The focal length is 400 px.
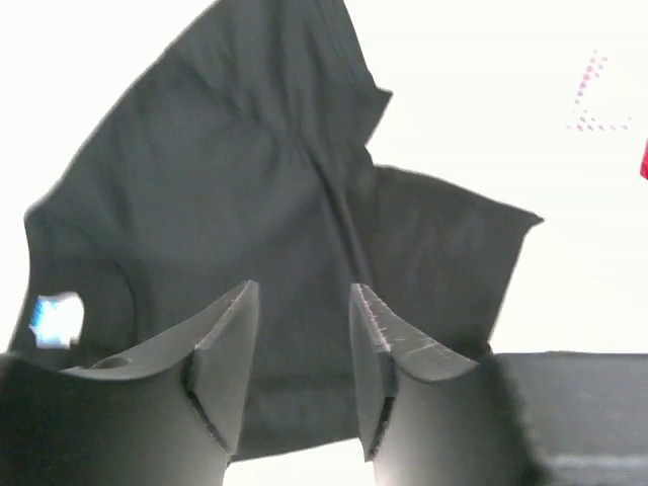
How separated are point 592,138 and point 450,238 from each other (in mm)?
236

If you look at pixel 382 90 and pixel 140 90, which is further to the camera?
pixel 382 90

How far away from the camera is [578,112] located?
19.59 inches

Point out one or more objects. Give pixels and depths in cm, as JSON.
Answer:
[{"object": "shirt", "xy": [273, 172], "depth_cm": 31.8}]

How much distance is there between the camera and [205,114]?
277mm

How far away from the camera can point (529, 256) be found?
572mm

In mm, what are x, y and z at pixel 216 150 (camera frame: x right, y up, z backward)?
(-73, 70, -288)

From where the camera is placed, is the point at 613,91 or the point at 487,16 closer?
the point at 487,16

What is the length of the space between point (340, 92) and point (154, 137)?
0.503 feet

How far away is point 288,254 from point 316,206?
49mm

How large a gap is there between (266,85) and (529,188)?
392 mm

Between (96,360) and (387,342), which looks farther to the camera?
(96,360)

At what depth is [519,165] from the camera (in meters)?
0.49

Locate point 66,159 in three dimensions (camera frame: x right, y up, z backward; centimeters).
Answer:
(-15.3, 5.4, -24.1)

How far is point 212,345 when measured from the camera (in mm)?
92

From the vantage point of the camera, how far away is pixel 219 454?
0.329ft

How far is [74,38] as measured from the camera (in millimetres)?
226

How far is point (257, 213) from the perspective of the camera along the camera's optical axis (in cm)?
32.1
